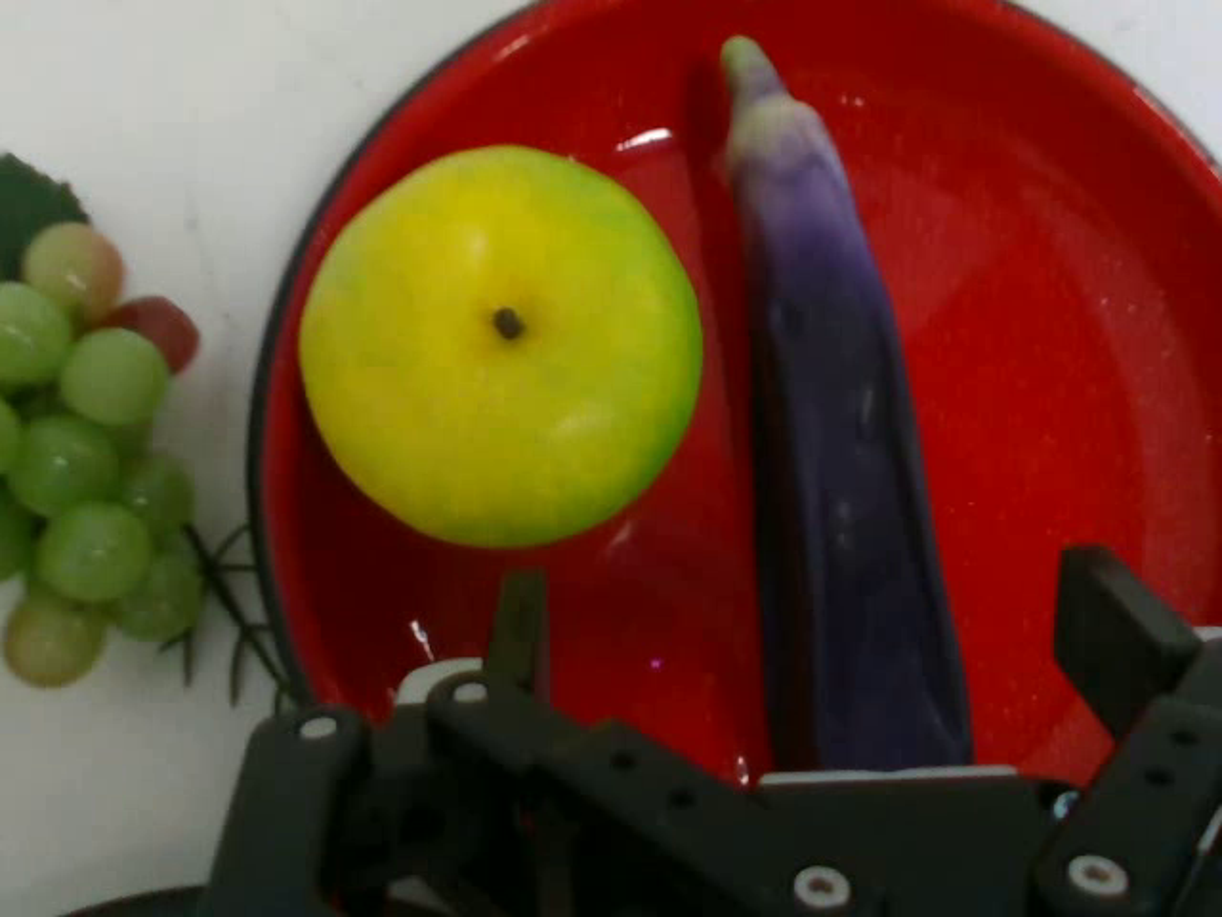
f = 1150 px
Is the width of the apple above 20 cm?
no

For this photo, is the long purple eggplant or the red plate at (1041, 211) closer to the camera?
long purple eggplant

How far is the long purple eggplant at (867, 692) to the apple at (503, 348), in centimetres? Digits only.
10.0

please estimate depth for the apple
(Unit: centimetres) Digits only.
21.8

